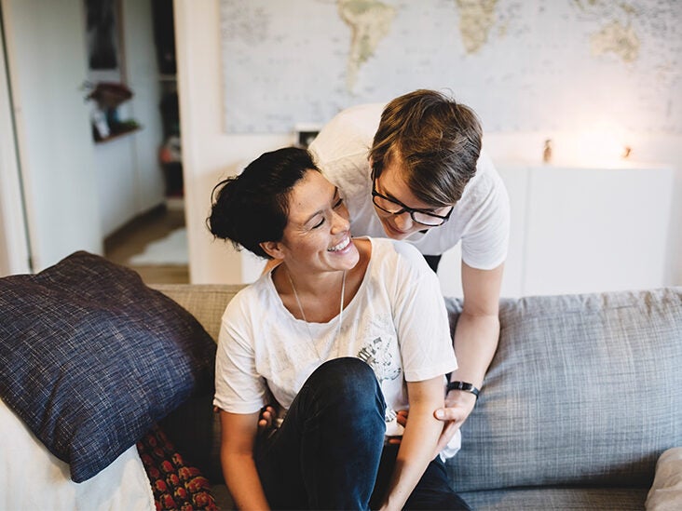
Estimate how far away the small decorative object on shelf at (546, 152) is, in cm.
344.5
